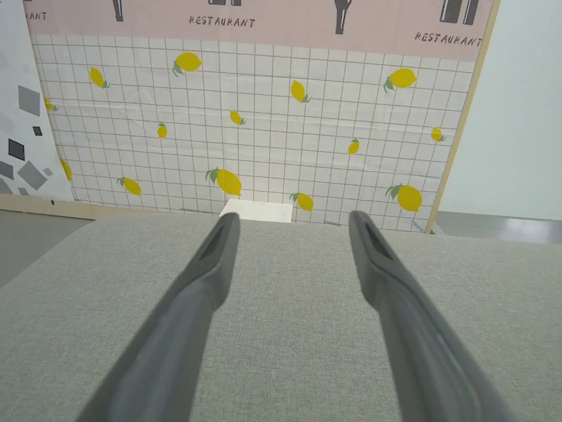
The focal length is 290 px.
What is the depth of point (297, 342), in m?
0.250
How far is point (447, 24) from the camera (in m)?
0.718
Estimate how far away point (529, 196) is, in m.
1.084
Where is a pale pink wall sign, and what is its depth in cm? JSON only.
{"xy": [431, 28], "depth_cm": 72.5}
